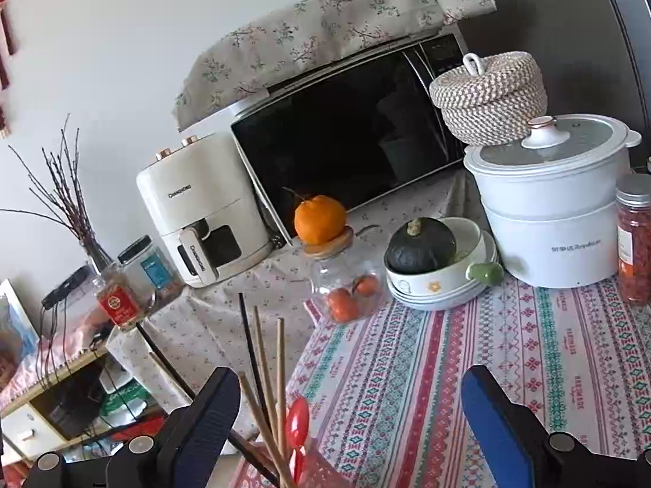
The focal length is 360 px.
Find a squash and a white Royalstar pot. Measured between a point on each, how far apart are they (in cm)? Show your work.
Squash: at (422, 244), depth ≈ 47.4 cm
White Royalstar pot: at (545, 187), depth ≈ 33.2 cm
Gap in the image plane ≈ 12.1 cm
Depth gap = 47.4 - 33.2 = 14.2 cm
Distance = √(gap in the image plane² + depth gap²) = √(12.1² + 14.2²) = 18.7 cm
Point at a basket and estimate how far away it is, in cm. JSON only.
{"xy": [487, 100], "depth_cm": 37.7}
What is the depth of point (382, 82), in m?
0.556
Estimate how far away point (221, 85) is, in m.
0.480
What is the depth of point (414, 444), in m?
0.335
